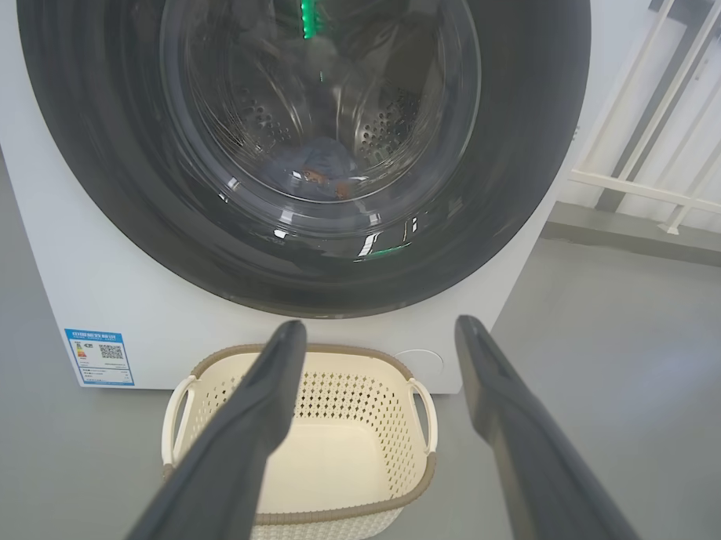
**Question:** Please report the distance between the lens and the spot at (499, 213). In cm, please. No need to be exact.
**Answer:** ~39 cm.

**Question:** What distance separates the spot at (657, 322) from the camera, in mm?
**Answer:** ~972 mm.

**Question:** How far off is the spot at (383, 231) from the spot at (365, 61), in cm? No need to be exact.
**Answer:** ~17 cm.

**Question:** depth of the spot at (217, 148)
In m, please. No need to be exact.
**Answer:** ~0.39 m.

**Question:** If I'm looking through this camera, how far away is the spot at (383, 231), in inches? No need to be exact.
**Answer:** ~17 in.

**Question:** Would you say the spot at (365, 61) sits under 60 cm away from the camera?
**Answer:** Yes.

